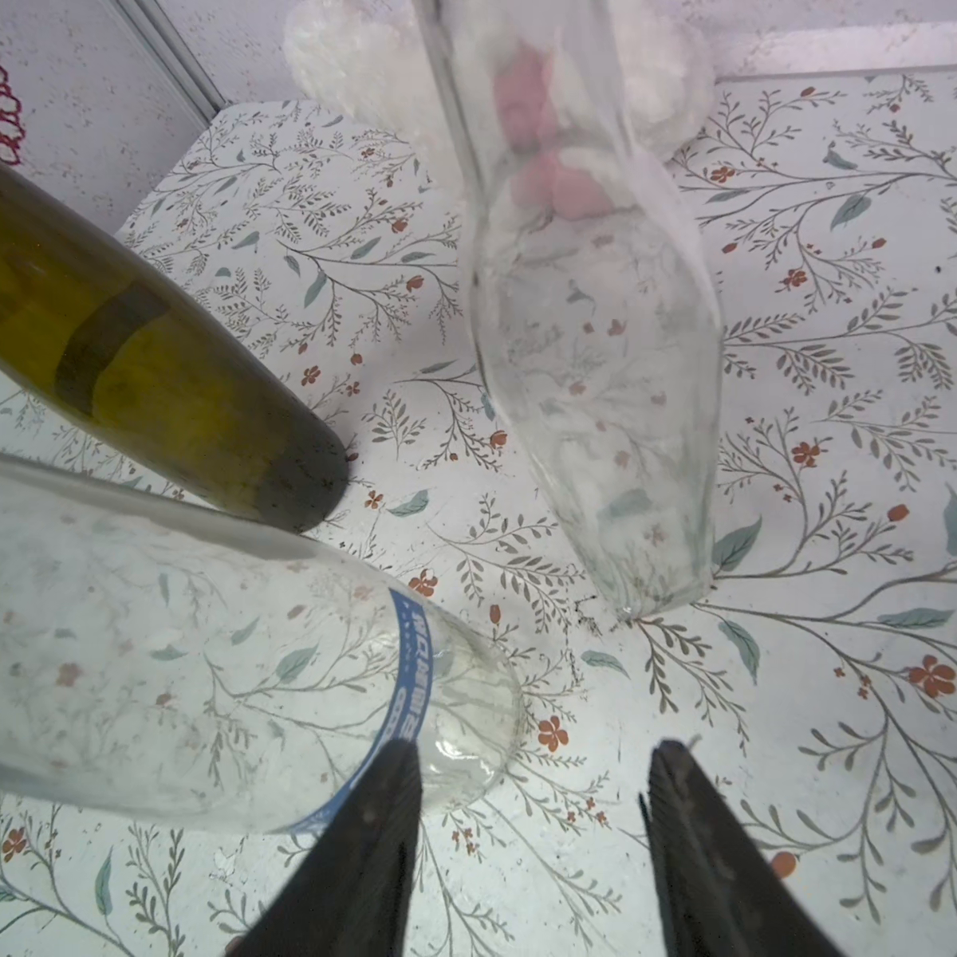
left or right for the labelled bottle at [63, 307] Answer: left
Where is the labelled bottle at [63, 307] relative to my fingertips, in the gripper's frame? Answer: 191 mm left; 46 mm up; 156 mm forward
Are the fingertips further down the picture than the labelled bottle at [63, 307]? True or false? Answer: true
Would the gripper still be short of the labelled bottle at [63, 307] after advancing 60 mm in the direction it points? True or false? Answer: true
